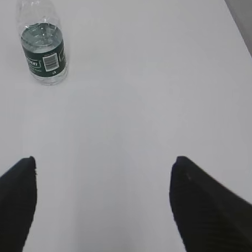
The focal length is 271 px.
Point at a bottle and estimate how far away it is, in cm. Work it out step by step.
Position in the image: (42, 38)
Edge pixels: (21, 38), (61, 28)
Size in the image = √((61 − 21)² + (38 − 28)²) = 41 px
True size ≈ 5.5 cm
Depth = focal length × true size ÷ size in the image = 271 × 5.5 ÷ 41 = 36.4 cm
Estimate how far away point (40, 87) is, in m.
0.438
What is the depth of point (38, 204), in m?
0.335
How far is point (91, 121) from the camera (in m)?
0.403
